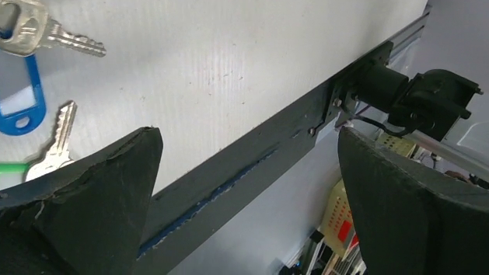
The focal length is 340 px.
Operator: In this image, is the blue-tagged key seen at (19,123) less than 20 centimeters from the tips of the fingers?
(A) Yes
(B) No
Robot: A
